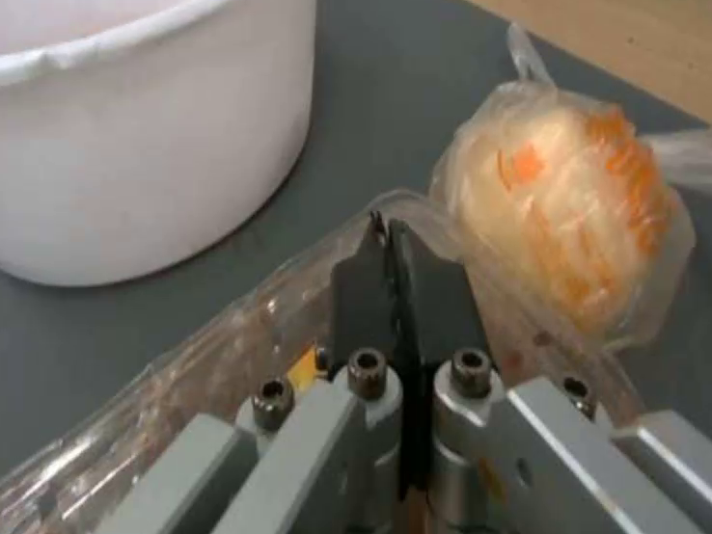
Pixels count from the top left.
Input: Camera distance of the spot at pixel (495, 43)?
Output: 0.321 meters.
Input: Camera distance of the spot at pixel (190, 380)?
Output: 0.165 meters.
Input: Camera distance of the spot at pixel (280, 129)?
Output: 0.224 meters.
